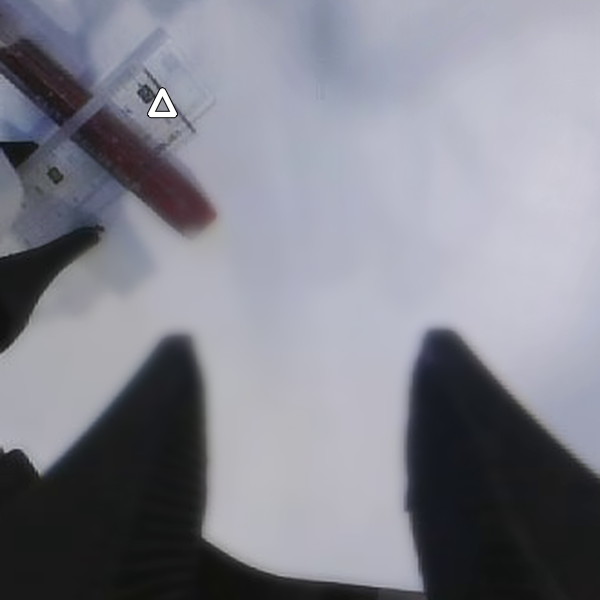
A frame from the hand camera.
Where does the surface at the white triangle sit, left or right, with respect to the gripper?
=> Left
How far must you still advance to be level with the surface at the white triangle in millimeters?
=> ~166 mm
